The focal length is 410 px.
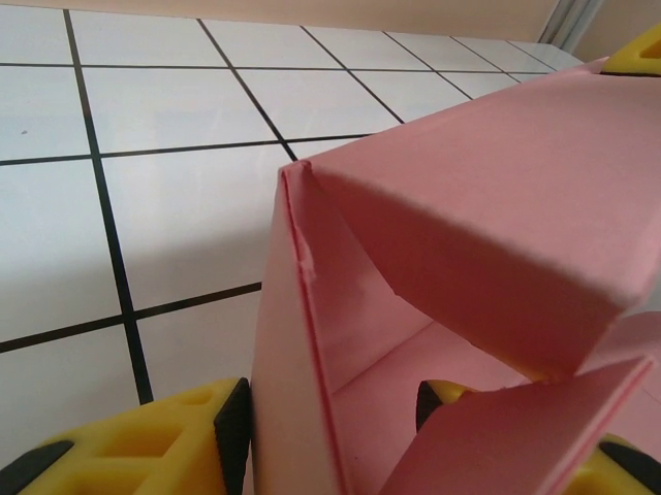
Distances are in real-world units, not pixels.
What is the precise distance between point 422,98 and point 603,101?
10.27 inches

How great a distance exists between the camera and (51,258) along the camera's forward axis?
0.153m

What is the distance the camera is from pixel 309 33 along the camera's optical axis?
1.286 ft

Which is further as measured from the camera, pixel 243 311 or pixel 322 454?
pixel 243 311

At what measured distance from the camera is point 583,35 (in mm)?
597

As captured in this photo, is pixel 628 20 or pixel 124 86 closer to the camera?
pixel 124 86

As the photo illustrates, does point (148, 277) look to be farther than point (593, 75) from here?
Yes

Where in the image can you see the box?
(301,352)

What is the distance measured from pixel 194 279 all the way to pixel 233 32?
0.916 ft

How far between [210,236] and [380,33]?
1.187 feet

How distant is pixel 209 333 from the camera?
0.476 feet

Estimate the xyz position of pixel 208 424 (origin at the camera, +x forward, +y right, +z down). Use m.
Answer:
(0.070, -0.021, 0.030)

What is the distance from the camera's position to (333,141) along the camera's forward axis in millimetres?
257

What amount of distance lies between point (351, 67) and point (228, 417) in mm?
334

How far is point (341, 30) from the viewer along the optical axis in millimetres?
417

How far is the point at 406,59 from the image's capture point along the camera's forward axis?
1.304 ft

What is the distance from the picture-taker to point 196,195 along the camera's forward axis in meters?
0.195

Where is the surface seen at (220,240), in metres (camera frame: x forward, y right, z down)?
(0.178, -0.047, -0.004)
